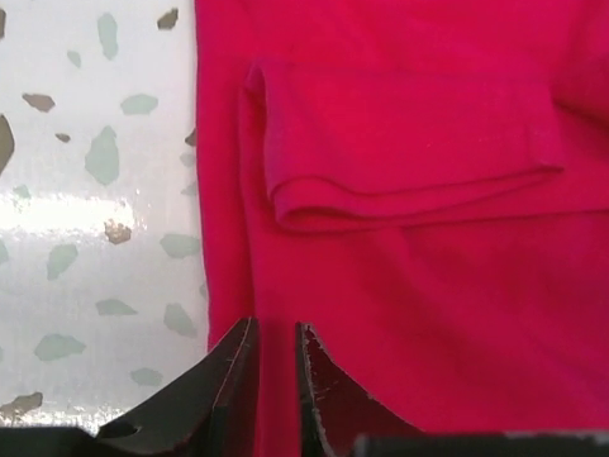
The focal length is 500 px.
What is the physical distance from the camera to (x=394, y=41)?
0.658ft

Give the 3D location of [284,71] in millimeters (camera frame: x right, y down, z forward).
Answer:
(-7, -53, 170)

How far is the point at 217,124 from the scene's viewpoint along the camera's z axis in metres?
0.19

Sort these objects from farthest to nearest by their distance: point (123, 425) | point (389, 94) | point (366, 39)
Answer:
point (366, 39) > point (389, 94) > point (123, 425)

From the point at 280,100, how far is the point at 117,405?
127mm

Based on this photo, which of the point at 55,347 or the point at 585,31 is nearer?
the point at 55,347

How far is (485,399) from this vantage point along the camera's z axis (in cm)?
18.5

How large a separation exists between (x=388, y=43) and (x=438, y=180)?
64mm

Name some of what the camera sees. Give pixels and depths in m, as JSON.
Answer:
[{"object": "pink cloth", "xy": [460, 257], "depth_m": 0.194}]

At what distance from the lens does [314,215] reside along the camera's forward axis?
0.17m

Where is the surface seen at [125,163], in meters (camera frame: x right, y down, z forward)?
(-0.068, -0.025, 0.189)

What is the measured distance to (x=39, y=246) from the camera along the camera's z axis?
182mm

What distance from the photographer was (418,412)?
0.18 metres

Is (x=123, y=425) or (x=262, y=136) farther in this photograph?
(x=262, y=136)

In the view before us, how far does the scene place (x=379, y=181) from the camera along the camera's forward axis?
0.558 ft

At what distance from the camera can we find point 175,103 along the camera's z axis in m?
0.19

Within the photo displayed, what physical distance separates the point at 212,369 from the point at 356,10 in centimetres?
15.6

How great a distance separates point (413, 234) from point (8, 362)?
0.16 meters
